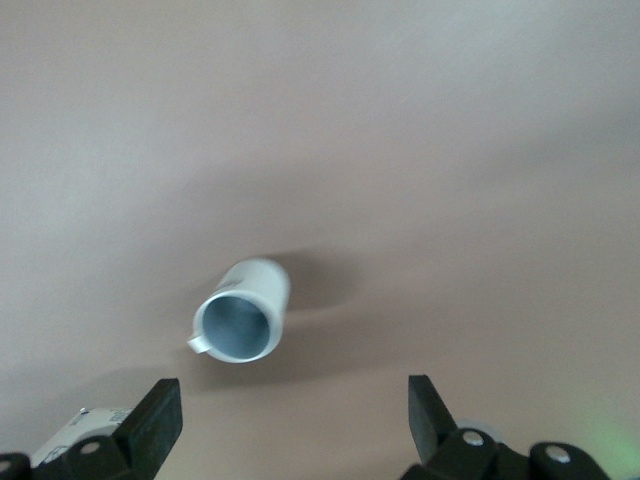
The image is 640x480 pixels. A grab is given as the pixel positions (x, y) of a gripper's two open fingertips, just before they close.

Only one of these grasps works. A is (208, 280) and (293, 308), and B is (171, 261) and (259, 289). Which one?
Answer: A

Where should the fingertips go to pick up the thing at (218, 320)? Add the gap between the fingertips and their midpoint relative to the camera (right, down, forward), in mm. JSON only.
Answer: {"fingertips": [[200, 294], [286, 332]], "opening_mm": 90, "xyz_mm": [-75, 70, 372]}

